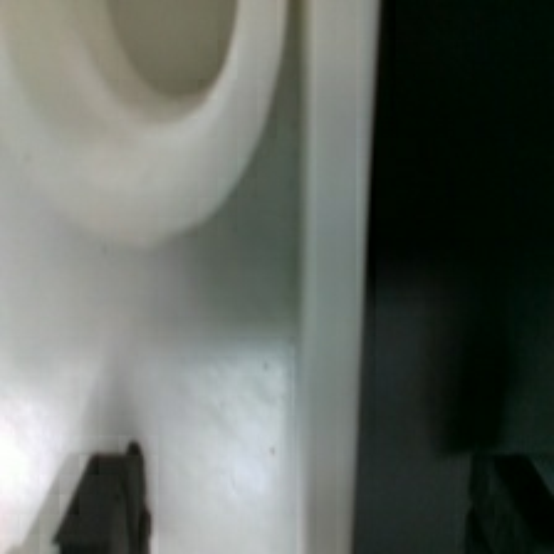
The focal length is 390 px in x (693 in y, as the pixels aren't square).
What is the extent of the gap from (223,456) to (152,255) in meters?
0.032

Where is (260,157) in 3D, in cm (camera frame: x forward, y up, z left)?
(7.6, 1.3, 0.4)

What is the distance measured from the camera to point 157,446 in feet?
0.298

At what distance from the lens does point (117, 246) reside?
8.0 cm

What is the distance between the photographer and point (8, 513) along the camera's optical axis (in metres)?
0.093

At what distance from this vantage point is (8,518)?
0.093m

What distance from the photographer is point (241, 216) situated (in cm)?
7.9

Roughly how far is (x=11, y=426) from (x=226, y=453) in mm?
48

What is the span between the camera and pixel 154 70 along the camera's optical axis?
0.239 feet

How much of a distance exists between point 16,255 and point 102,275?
1.7cm

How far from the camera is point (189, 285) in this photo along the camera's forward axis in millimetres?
82

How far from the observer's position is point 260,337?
0.280 ft

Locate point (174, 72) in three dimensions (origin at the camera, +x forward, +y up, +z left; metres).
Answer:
(0.073, 0.021, 0.020)

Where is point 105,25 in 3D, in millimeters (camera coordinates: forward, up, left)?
(71, 25, 32)

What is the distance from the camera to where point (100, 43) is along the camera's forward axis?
2.75 inches
